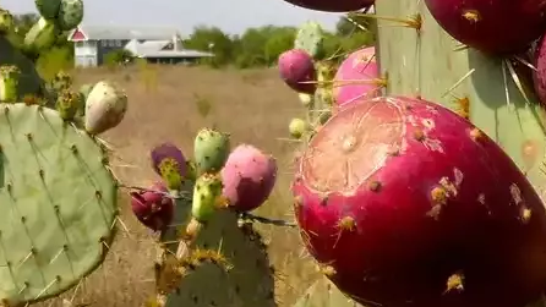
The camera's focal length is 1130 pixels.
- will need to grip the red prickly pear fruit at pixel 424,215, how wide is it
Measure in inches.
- approximately 1.9 in
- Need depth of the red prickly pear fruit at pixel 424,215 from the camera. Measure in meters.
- approximately 0.263 m
